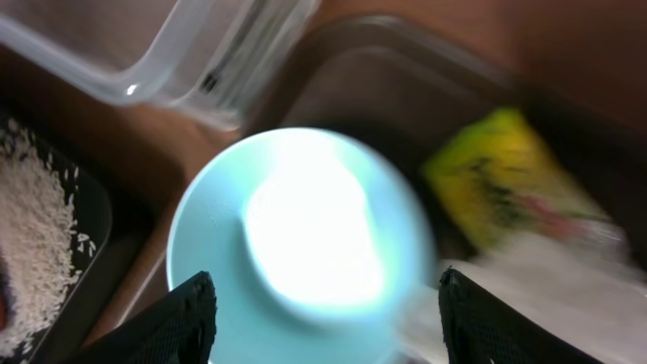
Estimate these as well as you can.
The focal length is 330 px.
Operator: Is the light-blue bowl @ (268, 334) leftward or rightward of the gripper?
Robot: left
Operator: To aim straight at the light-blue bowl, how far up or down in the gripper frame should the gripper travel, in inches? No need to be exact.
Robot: 3 in down
